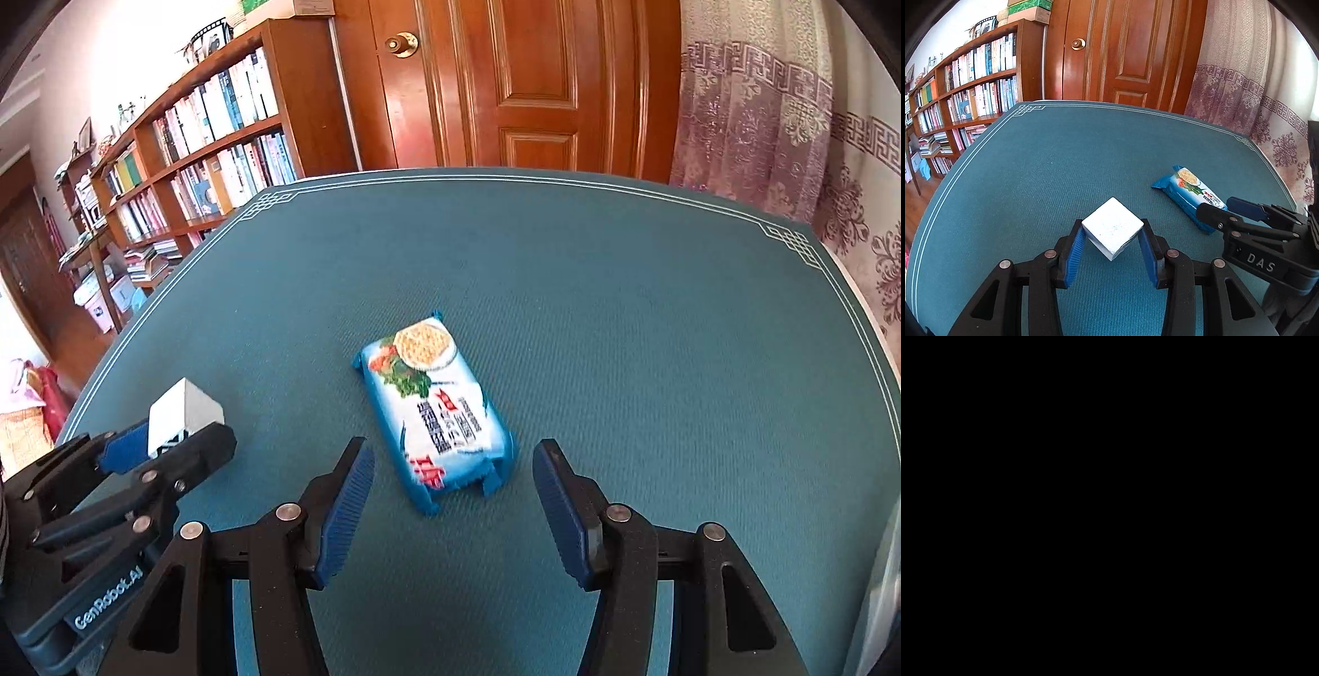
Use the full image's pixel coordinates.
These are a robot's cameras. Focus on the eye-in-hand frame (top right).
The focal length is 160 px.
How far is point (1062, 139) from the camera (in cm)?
24.6
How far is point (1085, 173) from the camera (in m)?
0.198
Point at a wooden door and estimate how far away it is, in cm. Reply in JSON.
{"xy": [1125, 52], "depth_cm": 62.0}
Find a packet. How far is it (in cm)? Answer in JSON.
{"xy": [1187, 193], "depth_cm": 16.3}
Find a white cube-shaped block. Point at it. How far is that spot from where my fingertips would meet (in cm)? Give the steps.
Where the fingertips would meet: at (1112, 223), depth ≈ 13.1 cm
White cube-shaped block: at (1113, 229), depth ≈ 9.9 cm
Ahead = object depth - fingertip depth = 9.9 - 13.1 = -3.2 cm
Right of the fingertips ≈ 0.1 cm
Down from the fingertips ≈ -0.5 cm
Total distance = √(ahead² + right² + down²) = √((-3.2)² + 0.1² + (-0.5)²) = 3.2 cm
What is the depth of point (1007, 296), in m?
0.043
